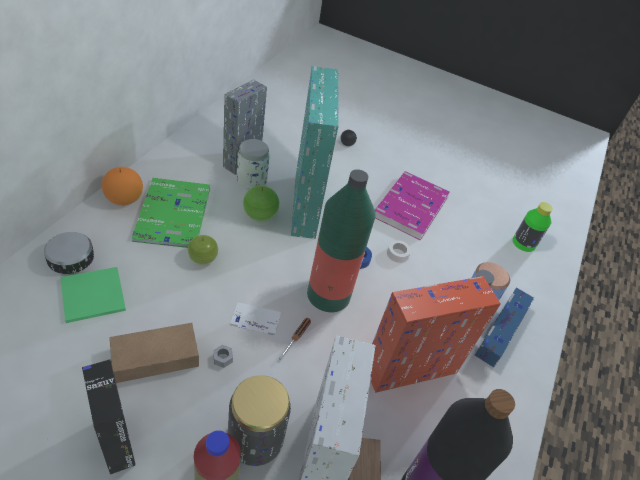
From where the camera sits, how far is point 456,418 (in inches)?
26.88

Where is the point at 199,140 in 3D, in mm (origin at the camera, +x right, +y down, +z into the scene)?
(-300, -248, 1380)

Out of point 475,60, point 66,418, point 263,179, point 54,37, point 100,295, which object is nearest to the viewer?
point 66,418

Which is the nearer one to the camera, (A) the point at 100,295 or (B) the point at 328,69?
(A) the point at 100,295

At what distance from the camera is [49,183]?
1067mm

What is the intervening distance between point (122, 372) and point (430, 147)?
985 millimetres

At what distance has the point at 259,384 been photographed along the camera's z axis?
806mm

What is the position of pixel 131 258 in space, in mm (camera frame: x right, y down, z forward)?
(-373, 37, 1096)

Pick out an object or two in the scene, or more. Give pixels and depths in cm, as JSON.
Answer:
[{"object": "tile", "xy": [92, 294], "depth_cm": 101.6}]

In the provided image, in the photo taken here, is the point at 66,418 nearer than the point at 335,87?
Yes

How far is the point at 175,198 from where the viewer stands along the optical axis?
3.977ft

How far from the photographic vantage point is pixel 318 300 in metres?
1.061

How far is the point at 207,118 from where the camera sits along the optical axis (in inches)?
56.98

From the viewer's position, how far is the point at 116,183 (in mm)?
1136

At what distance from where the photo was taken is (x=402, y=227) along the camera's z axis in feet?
4.121

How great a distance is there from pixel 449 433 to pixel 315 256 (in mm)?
425

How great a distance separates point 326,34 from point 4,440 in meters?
1.518

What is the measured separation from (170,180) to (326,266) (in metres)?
0.472
